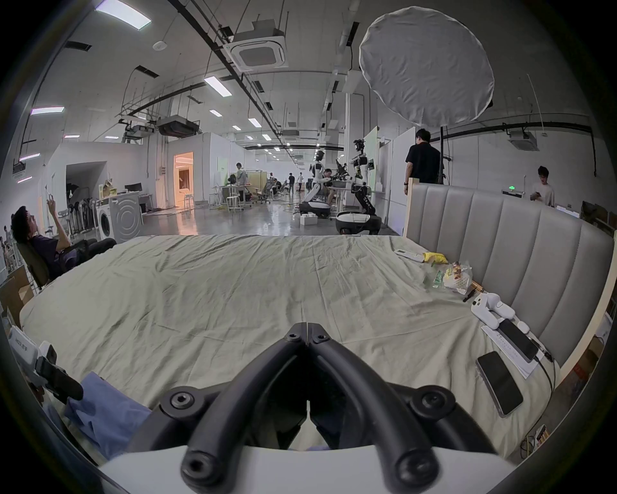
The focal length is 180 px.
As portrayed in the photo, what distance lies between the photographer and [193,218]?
4375 mm

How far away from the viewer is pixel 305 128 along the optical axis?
6.653 m

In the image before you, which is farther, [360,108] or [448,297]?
[360,108]

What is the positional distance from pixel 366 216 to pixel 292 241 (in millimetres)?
2025

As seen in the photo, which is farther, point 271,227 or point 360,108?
point 360,108

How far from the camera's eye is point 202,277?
53.6cm

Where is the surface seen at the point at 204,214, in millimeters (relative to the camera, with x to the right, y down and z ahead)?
(-3078, -957, 4774)

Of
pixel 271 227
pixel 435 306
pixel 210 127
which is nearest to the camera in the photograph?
pixel 435 306

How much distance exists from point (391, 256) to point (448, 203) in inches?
14.71

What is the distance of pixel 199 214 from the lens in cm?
474.2

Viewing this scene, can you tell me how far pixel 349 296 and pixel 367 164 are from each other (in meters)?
2.442

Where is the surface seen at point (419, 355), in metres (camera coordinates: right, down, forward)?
(0.221, 0.217, 0.278)

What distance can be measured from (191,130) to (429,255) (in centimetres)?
803.3

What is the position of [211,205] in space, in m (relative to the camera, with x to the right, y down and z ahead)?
(-3.548, -1.495, 5.930)

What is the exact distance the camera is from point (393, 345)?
0.314m

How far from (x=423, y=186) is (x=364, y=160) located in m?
1.762

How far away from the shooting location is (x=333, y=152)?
21.516 ft

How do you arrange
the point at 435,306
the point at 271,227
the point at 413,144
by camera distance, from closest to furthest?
the point at 435,306 → the point at 413,144 → the point at 271,227

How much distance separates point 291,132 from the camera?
658.6 cm

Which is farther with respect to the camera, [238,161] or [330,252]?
[238,161]

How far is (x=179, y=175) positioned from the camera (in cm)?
587.1

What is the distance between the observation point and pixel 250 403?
4.5 cm

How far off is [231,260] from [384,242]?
774 millimetres
